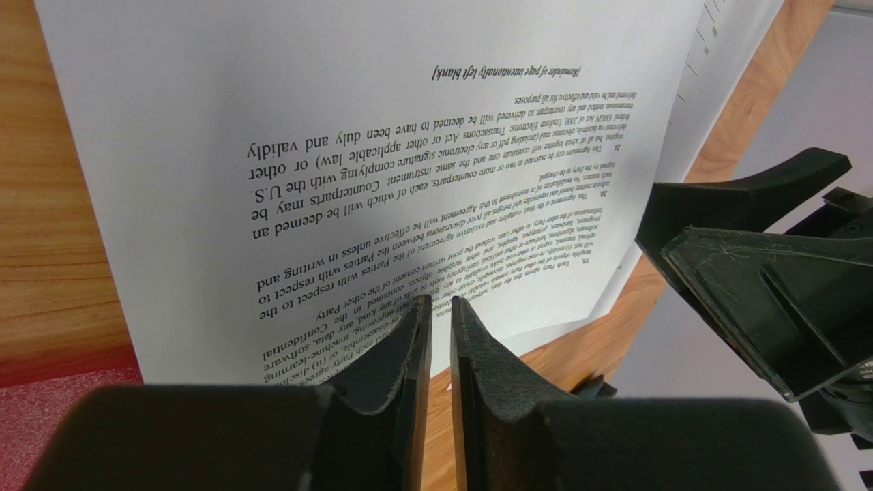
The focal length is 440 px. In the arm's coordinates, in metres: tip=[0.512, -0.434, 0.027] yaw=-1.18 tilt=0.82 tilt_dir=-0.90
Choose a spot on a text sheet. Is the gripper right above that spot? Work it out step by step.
Text sheet: at (409, 132)
Going straight down, the gripper lands at: (434, 301)
Offset right in the image ≈ -0.010 m
Offset up in the image ≈ 0.063 m
Image right, in the arm's axes = (cos(yaw), sin(yaw)) = (cos(-1.18), sin(-1.18)) = (0.381, -0.925)
Image up, in the arm's axes = (-sin(yaw), cos(yaw)) = (0.925, 0.381)
Move = offset right × image right + offset up × image up = -0.010 × (0.381, -0.925) + 0.063 × (0.925, 0.381) = (0.054, 0.033) m
Target = tip + move = (0.512, -0.434) + (0.054, 0.033) = (0.566, -0.401) m
Distance to move = √(0.054² + 0.033²) = 0.063 m
Lined up (within 0.02 m)? 0.063 ≥ 0.02, so no
